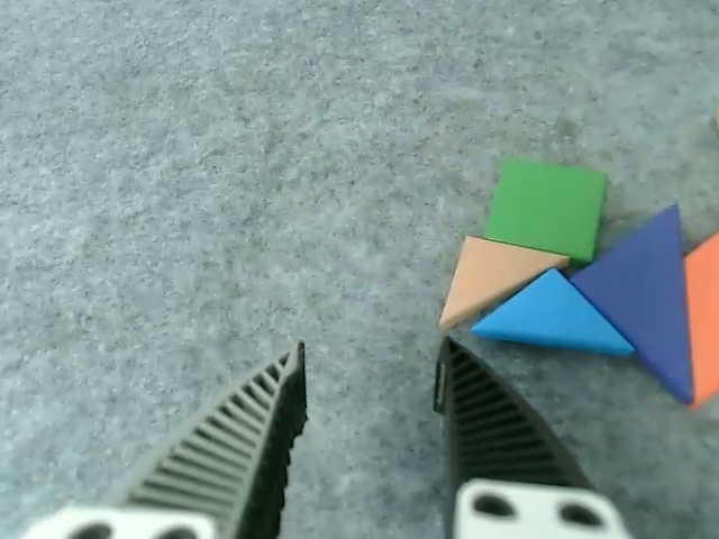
The tan triangle at (494,275) is at a depth of 16 centimeters.
The distance from pixel (554,185) to the tan triangle at (494,275) is 4 centimeters.
The distance between the lens and pixel (91,174) is 23 centimeters.
